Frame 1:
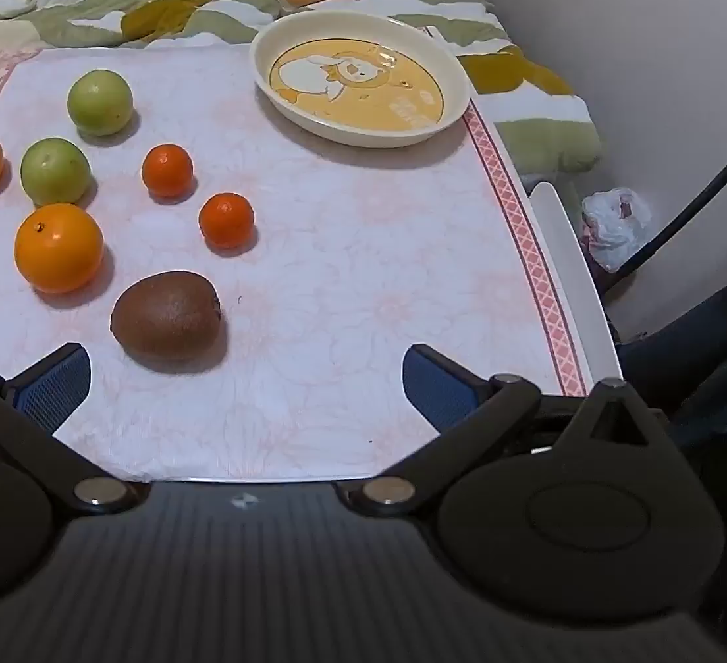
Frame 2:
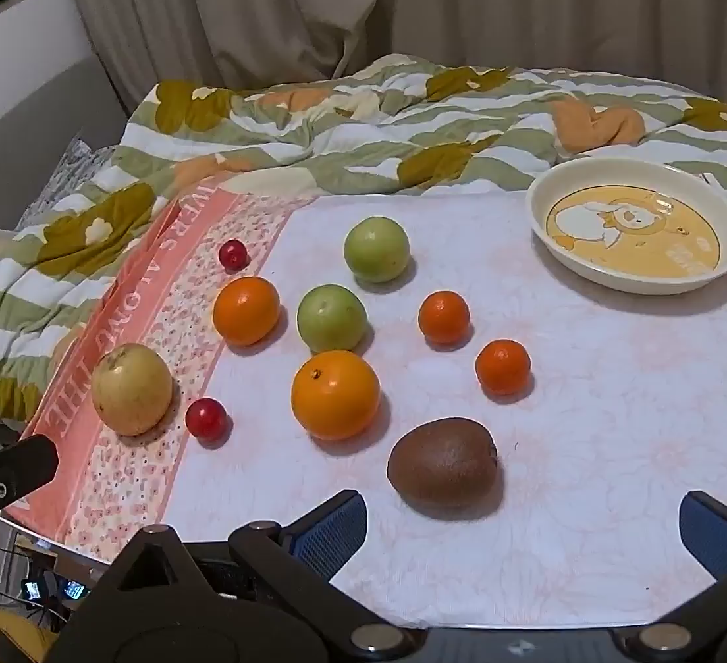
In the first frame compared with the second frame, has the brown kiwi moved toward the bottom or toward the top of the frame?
Toward the top.
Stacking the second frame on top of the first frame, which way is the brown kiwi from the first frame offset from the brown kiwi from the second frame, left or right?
Left.
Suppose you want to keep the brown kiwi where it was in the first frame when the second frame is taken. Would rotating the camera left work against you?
Yes.
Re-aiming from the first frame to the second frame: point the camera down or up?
Up.
